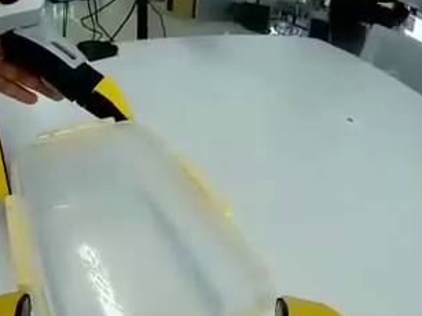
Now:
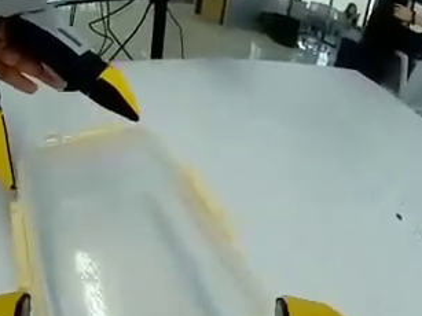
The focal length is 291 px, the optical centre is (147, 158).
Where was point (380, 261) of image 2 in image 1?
[337, 143]
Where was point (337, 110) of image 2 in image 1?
[297, 63]
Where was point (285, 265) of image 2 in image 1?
[263, 140]
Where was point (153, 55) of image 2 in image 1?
[139, 41]
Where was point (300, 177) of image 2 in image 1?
[267, 99]
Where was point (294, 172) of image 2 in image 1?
[262, 96]
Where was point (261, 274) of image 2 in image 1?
[247, 144]
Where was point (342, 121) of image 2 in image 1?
[301, 69]
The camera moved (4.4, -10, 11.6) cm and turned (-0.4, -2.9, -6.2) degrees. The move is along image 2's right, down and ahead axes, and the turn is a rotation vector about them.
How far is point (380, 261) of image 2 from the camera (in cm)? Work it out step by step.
In image 1: (337, 143)
Lens distortion: too large to triangulate
Depth ≈ 21.3 cm
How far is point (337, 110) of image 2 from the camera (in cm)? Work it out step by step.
In image 1: (297, 63)
Lens distortion: too large to triangulate
Depth ≈ 48.1 cm
